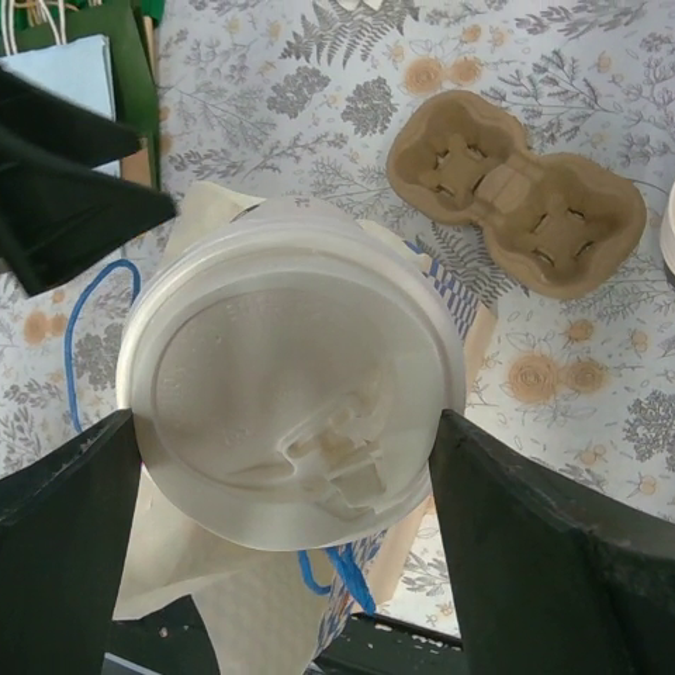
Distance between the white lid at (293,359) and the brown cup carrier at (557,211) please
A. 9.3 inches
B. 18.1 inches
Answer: B
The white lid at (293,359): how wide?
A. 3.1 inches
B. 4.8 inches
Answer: A
